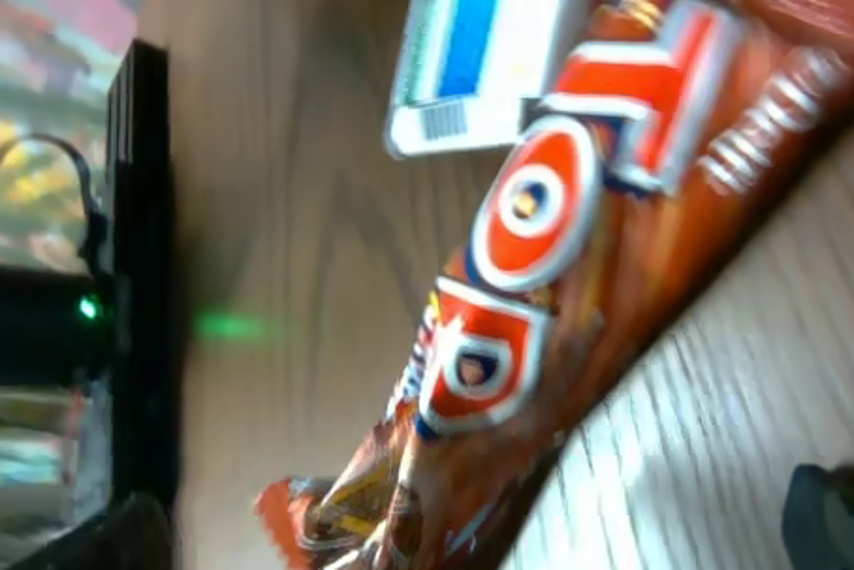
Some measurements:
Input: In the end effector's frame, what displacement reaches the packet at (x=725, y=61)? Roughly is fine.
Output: 0.04 m right, then 0.07 m up, then 0.03 m forward
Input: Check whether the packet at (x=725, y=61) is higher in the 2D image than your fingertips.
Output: yes
